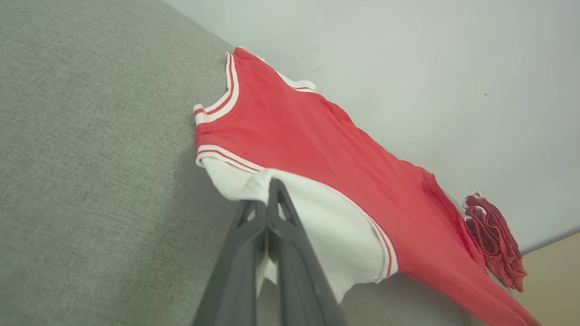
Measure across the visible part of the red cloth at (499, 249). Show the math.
Actual size: about 19.9 cm
Opposite edges: (473, 195), (519, 291)
Apparent size = sqrt((519 - 473)^2 + (291 - 195)^2) = 106 px
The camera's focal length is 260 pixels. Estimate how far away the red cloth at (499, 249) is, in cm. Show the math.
Distance from the camera = focal length * actual size / apparent size = 260 * 19.9 / 106 = 48.8 cm
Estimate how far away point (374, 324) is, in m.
0.217
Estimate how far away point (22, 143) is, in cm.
14.5
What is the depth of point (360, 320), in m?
0.211
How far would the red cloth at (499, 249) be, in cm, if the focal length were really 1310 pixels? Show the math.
Distance from the camera = focal length * actual size / apparent size = 1310 * 19.9 / 106 = 245.9 cm
